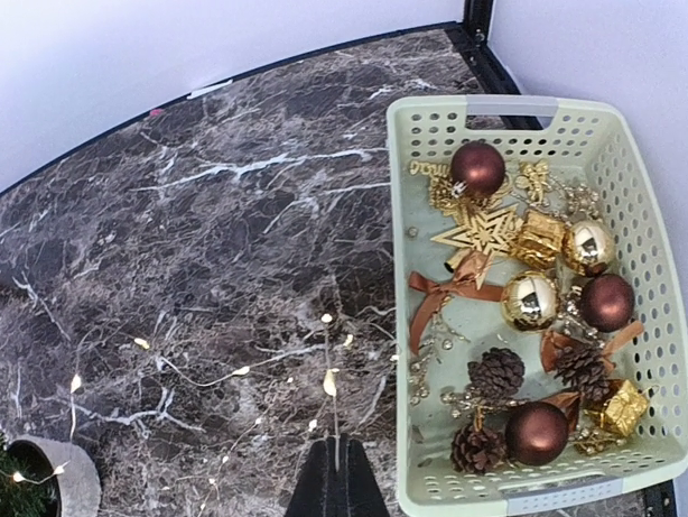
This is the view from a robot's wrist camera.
The camera sees the surface at (x=53, y=21) at a depth of 297 mm.
Along the camera's viewing axis, the surface at (x=346, y=179) is 361 mm out.
The camera is separated from the surface at (x=86, y=85) by 397 mm.
From where the picture was taken, the surface at (x=325, y=434) is about 284 mm away.
